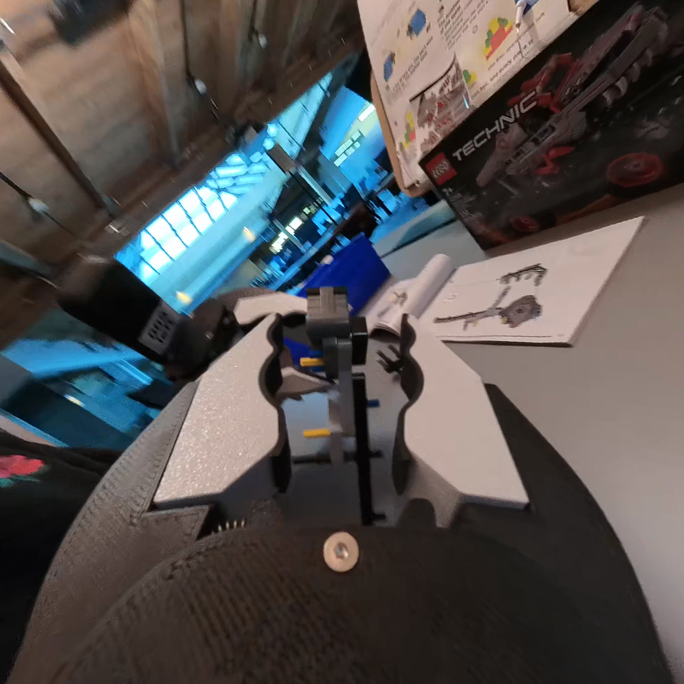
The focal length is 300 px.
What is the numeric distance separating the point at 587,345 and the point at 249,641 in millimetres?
230

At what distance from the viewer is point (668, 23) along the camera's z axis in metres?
0.18

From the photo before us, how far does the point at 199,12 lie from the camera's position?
3364mm

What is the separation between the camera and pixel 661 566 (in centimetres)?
11.0

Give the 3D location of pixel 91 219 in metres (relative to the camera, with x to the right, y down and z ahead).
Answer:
(-3.673, -1.789, 4.423)

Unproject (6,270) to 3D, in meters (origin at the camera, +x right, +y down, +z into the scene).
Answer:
(-4.270, -0.908, 3.833)

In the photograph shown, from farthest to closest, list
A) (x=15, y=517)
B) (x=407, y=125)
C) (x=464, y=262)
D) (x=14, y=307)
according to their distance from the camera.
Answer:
(x=14, y=307), (x=407, y=125), (x=464, y=262), (x=15, y=517)

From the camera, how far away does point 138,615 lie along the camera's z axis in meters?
0.04

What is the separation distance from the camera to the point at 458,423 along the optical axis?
0.254ft

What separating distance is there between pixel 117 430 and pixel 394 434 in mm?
5784

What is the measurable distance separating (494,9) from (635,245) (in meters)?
0.32

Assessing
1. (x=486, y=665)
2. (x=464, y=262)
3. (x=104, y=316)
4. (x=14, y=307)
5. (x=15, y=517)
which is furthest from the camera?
(x=14, y=307)

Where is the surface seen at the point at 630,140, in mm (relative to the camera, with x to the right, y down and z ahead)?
(216, -150, 226)

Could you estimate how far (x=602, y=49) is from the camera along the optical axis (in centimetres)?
20.1

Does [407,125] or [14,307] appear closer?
[407,125]

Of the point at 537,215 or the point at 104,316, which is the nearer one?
the point at 104,316

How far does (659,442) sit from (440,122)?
1.549 feet

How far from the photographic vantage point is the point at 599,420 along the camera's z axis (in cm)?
15.7

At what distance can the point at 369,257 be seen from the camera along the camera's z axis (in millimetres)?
613

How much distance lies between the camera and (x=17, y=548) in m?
0.21

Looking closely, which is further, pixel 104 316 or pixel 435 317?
pixel 435 317

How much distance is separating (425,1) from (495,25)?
0.12 meters

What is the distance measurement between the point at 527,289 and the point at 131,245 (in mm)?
5843
